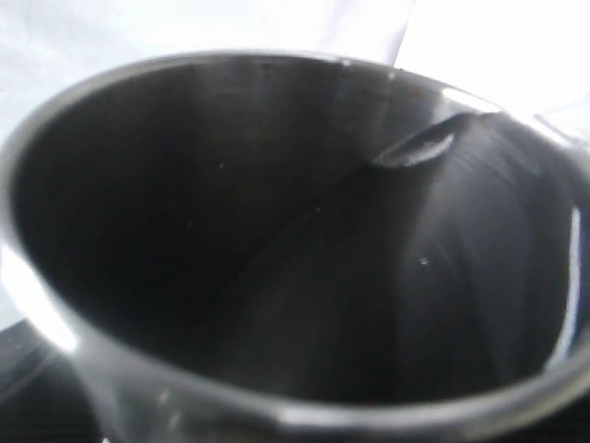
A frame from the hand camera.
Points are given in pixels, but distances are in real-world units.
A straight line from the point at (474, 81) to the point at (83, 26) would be 38.8 cm long.
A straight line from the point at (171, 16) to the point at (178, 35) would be 2.1 cm long.
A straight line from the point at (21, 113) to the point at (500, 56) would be 45.1 cm long.
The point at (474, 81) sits 47.7 cm from the camera.
